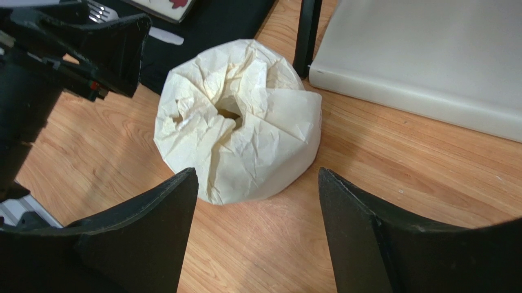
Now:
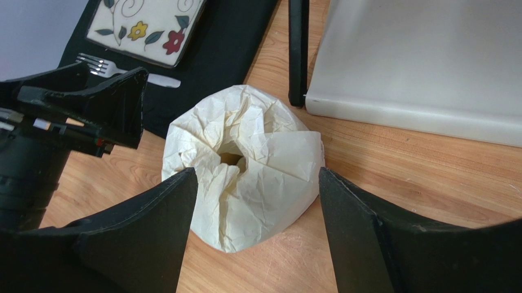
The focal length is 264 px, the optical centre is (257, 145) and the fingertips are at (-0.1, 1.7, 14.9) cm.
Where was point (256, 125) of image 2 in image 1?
[258, 79]
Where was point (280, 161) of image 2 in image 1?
[278, 117]
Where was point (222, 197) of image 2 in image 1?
[214, 148]
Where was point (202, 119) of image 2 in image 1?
[203, 70]
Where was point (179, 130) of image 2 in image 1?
[179, 77]
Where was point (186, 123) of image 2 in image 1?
[187, 72]
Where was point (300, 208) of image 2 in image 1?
[291, 173]
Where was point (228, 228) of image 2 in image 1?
[218, 180]
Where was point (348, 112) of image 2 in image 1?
[351, 87]
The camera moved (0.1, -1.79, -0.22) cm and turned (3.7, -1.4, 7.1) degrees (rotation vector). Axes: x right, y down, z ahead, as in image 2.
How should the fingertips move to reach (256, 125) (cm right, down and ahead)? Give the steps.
Same point in image 1: (258, 79)
Lens distortion: small
Without the rotation = (258, 79) rotated by (-3.7, 1.4, -7.1) degrees = (257, 97)
Shift in y = 97 - 125 = -28 px
Pixels from centre = 97 - 145 = -48 px
Depth = (focal length * move down - pixels from centre * move ahead) / shift = (264 * (-1.79) - (-48) * (-0.22)) / (-28) = (-472.56 - 10.56) / (-28) = -483.12 / (-28) = 17.3 cm
Right of the camera = (x - centre x) * depth / focal length = (256 - 257) * 17.3 / 264 = -0.1 cm
Down from the camera = (y - centre y) * depth / focal length = (125 - 145) * 17.3 / 264 = -1.3 cm
From the fingertips = (right, down, depth) - fingertips = (-0.1, -1.3, 17.3) - (-0.1, 1.7, 14.9) = (0.0, -3.0, 2.4) cm
Between the fingers? no
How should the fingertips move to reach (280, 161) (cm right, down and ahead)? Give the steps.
Same point in image 1: (278, 117)
Lens distortion: small
Without the rotation = (278, 117) rotated by (-3.7, 1.4, -7.1) degrees = (282, 131)
Shift in y = 131 - 161 = -30 px
Pixels from centre = 131 - 145 = -14 px
Depth = (focal length * move down - pixels from centre * move ahead) / shift = (264 * (-1.79) - (-14) * (-0.22)) / (-30) = (-472.56 - 3.08) / (-30) = -475.64 / (-30) = 15.9 cm
Right of the camera = (x - centre x) * depth / focal length = (280 - 257) * 15.9 / 264 = 1.4 cm
Down from the camera = (y - centre y) * depth / focal length = (161 - 145) * 15.9 / 264 = 1.0 cm
From the fingertips = (right, down, depth) - fingertips = (1.4, 1.0, 15.9) - (-0.1, 1.7, 14.9) = (1.5, -0.7, 1.0) cm
Between the fingers? maybe
